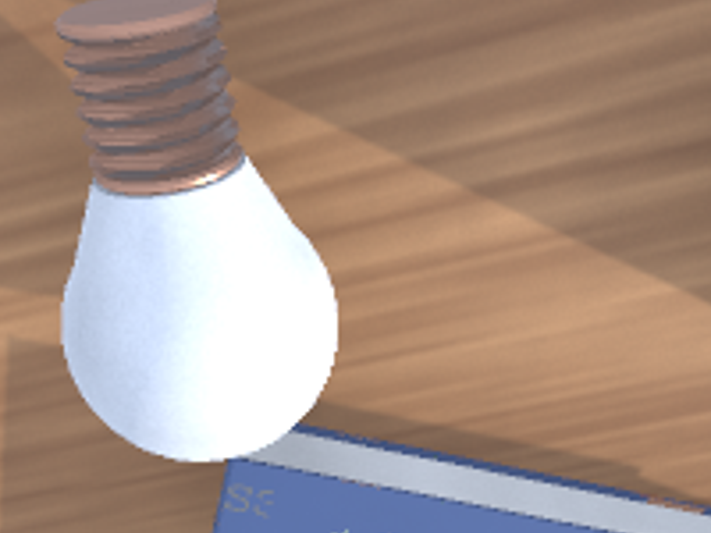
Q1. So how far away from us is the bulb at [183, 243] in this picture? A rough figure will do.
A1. Around 15 centimetres

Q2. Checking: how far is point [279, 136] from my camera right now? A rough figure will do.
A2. Around 19 centimetres

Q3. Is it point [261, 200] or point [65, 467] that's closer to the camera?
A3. Point [261, 200]

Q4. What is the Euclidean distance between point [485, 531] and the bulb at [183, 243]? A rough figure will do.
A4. Around 10 centimetres

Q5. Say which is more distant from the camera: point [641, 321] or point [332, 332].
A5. Point [641, 321]

